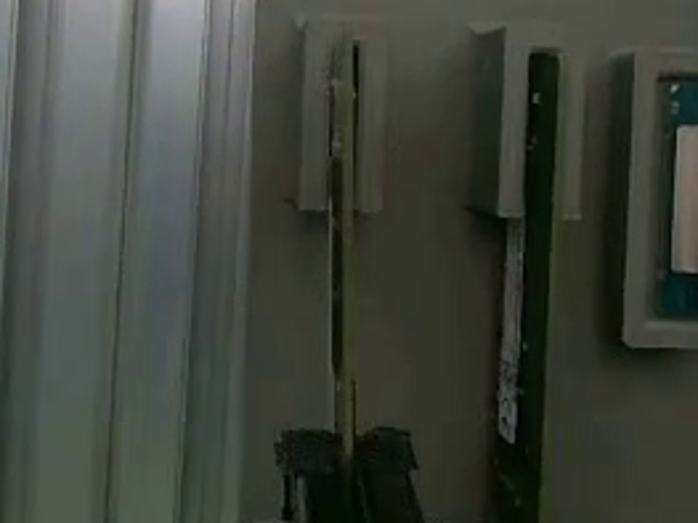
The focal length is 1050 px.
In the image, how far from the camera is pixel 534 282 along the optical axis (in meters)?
0.198

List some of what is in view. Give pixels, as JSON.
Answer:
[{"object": "long thin green ram stick", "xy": [346, 258]}]

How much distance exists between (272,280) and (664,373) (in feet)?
0.271

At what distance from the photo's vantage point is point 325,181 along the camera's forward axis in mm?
195

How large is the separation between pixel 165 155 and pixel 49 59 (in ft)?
0.103

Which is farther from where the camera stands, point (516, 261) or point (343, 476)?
point (516, 261)

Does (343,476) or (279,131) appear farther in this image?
(279,131)

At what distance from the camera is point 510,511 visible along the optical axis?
211mm

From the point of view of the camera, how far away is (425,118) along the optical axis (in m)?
0.210

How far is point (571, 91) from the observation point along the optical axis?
192mm

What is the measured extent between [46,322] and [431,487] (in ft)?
0.282

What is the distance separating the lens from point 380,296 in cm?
21.4

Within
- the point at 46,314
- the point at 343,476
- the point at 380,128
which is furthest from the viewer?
the point at 46,314

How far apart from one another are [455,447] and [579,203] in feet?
0.191

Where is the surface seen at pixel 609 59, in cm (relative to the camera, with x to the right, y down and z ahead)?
(5.2, -4.1, 21.1)

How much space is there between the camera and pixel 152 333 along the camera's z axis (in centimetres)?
22.0

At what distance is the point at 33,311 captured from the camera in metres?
0.218

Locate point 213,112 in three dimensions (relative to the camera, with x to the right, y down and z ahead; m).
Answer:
(-0.028, -0.031, 0.215)
